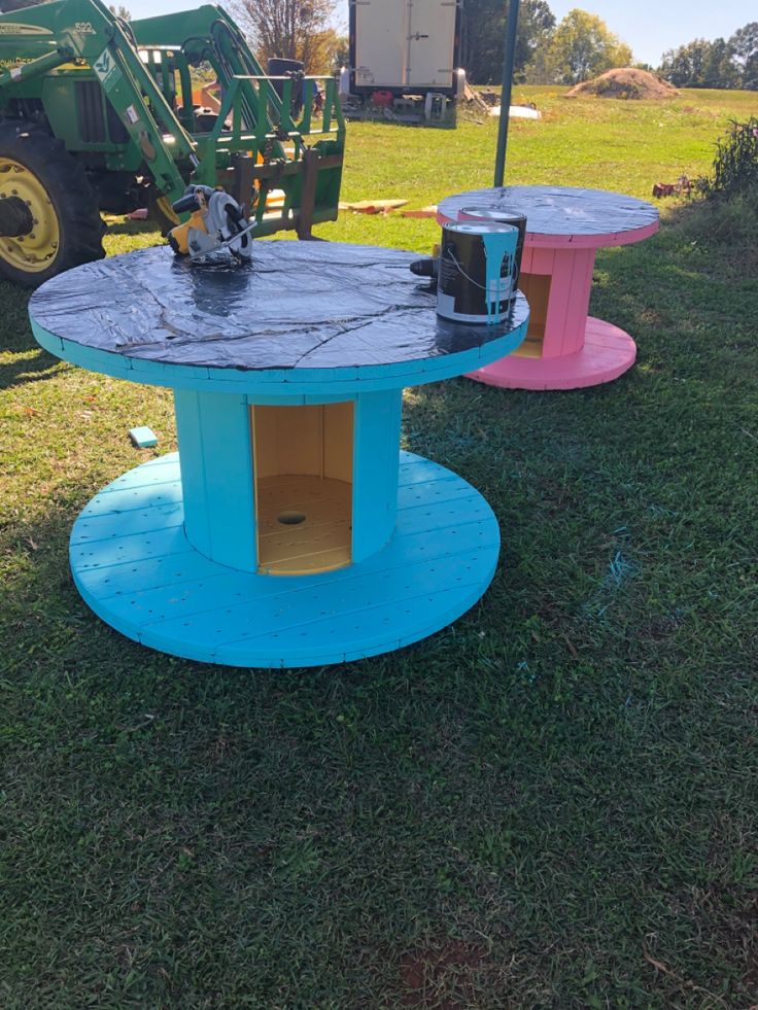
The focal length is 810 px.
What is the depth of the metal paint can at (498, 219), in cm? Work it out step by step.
Edges: (458, 211), (517, 286)
Actual span ≈ 28.1 cm
Span in the image = √((517 − 458)² + (286 − 211)²) = 95 px
Distance from the camera = focal length × actual span ÷ span in the image = 810 × 28.1 ÷ 95 = 239.6 cm
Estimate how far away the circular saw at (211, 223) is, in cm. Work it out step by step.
Edges: (167, 236), (252, 237)
Actual span ≈ 30.0 cm
Span in the image = √((252 − 167)² + (237 − 236)²) = 85 px
Distance from the camera = focal length × actual span ÷ span in the image = 810 × 30.0 ÷ 85 = 285.9 cm
